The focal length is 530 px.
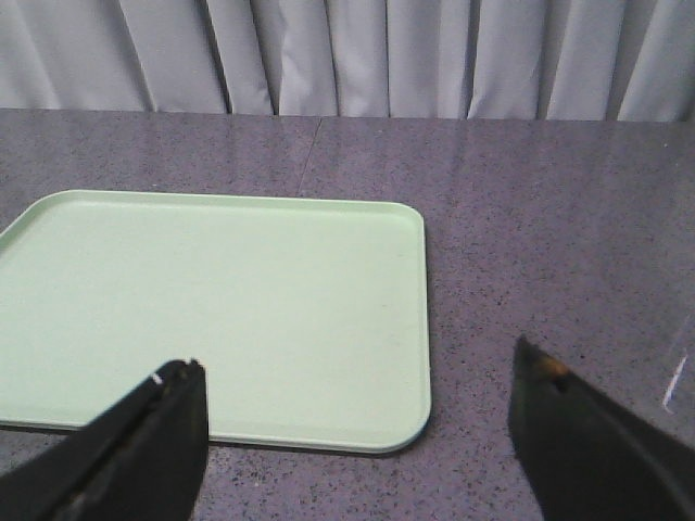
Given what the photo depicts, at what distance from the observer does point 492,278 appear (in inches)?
17.20

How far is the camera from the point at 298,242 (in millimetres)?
473

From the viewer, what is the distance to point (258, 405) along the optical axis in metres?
0.337

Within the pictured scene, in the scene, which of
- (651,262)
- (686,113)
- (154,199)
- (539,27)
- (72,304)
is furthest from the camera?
(686,113)

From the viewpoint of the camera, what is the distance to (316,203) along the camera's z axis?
1.680 feet

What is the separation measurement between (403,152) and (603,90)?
0.866 feet

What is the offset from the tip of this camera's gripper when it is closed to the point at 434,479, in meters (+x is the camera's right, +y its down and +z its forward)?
(0.047, 0.096, 0.182)

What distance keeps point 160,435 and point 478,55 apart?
65.6 cm

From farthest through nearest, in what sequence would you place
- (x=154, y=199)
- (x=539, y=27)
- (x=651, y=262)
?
(x=539, y=27)
(x=154, y=199)
(x=651, y=262)

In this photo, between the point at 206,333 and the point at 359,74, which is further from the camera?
the point at 359,74

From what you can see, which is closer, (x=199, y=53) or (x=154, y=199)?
(x=154, y=199)

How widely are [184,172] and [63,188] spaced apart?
123 millimetres

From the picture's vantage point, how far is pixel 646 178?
1.847 feet

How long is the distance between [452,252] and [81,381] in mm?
301

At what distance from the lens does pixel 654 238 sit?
477 mm

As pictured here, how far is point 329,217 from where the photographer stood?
0.505m

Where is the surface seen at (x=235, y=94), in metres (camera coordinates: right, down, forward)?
(-0.145, -0.204, 0.716)

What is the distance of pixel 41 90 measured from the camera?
74.4cm

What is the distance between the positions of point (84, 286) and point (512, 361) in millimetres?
332

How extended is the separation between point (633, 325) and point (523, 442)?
1.092ft

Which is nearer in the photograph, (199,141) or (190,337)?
(190,337)

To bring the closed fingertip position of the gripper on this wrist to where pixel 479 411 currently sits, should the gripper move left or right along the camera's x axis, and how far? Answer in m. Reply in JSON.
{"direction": "right", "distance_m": 0.081}

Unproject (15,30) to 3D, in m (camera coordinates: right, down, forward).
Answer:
(-0.425, -0.281, 0.697)

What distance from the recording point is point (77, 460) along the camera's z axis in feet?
0.249

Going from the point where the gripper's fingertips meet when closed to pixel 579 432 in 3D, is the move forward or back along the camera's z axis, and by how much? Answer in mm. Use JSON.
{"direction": "back", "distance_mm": 32}

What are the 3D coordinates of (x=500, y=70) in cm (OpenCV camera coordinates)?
(19.1, -21.8, 66.0)

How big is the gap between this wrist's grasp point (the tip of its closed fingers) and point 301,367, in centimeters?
25.1
